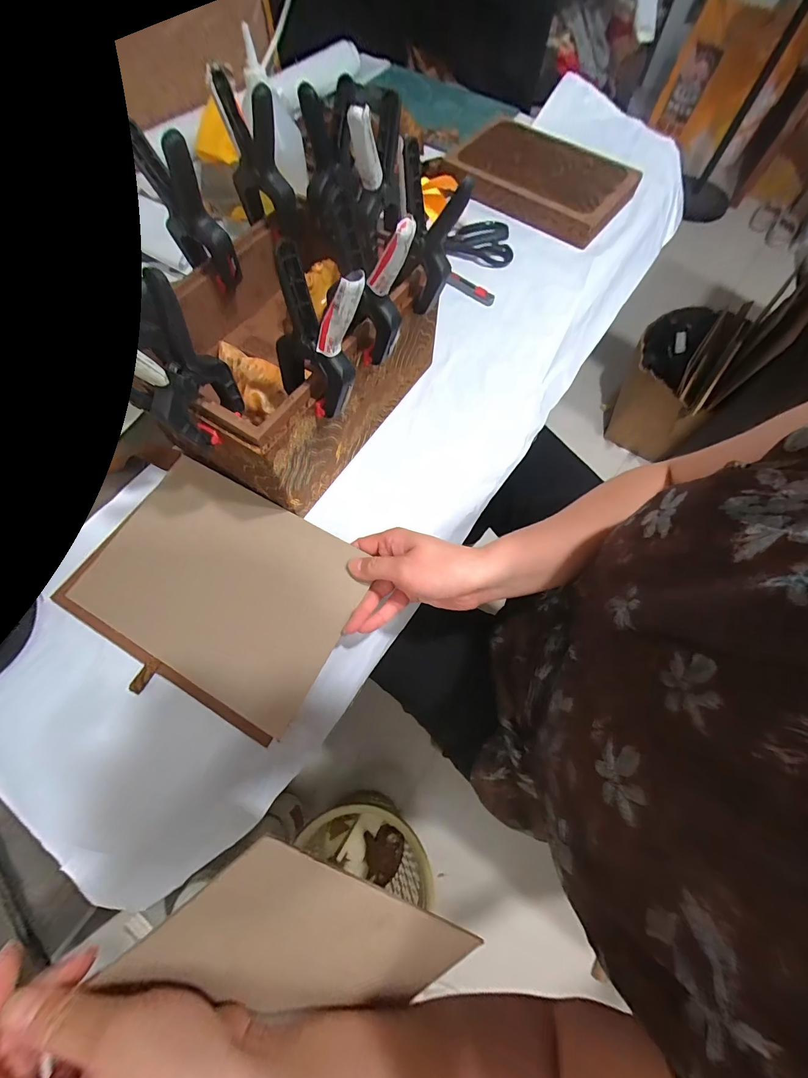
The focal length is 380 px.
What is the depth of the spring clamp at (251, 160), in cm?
34.4
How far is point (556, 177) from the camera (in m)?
0.58
